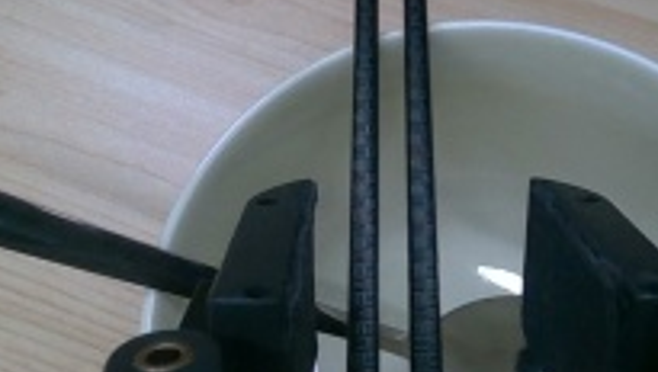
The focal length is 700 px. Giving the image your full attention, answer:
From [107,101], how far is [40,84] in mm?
25

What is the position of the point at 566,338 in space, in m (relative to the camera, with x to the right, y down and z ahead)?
(0.030, 0.019, 0.088)

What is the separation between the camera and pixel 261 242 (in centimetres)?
8.4

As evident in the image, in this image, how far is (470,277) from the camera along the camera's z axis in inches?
6.79

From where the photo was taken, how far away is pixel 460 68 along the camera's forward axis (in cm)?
14.7

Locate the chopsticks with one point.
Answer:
[418,123]

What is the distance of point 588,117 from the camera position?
0.146 meters

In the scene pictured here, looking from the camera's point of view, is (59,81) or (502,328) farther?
(59,81)

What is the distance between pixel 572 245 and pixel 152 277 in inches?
2.79

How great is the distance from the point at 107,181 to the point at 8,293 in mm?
42

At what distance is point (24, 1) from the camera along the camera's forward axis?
24.8cm

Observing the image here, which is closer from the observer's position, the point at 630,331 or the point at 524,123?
the point at 630,331

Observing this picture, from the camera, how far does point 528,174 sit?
0.162 m

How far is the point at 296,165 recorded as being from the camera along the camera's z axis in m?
0.147

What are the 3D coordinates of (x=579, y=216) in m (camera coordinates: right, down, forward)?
(0.032, 0.004, 0.089)

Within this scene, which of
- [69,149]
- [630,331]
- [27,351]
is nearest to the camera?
[630,331]

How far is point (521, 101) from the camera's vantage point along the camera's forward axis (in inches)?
5.90

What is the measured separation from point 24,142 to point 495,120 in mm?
149
